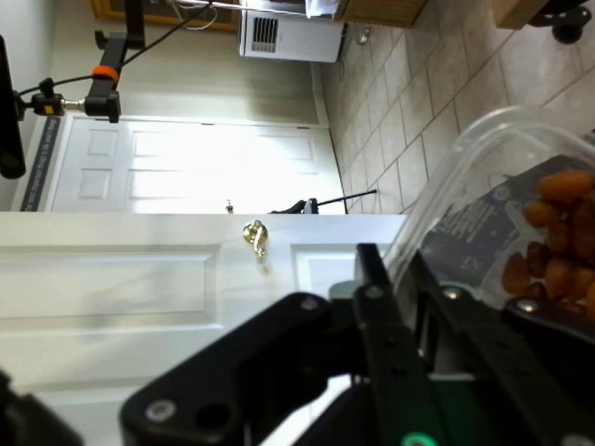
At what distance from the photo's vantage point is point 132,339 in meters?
1.022

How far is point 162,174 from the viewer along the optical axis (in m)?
3.578

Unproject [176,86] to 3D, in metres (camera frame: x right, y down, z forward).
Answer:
(-1.070, -1.216, 4.065)

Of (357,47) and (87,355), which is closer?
(87,355)

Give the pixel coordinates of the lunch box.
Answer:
(473, 238)

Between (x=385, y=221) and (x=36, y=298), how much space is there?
3.070ft

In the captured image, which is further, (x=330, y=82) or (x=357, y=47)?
(x=330, y=82)

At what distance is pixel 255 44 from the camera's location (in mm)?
3547

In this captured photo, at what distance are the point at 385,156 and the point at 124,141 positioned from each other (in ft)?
6.979

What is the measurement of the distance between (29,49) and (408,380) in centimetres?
381.4

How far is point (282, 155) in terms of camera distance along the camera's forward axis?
3.904 metres

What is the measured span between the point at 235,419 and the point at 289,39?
377.2cm

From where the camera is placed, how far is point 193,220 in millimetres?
1233

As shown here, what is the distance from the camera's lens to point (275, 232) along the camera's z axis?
127.6 centimetres

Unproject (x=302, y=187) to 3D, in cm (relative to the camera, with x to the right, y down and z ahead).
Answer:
(4.4, -29.5, 376.1)

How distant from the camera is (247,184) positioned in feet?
12.041

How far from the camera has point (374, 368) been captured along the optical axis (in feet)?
0.290

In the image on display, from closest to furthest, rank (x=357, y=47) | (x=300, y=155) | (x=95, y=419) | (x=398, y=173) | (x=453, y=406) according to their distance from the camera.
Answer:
(x=453, y=406), (x=95, y=419), (x=398, y=173), (x=357, y=47), (x=300, y=155)
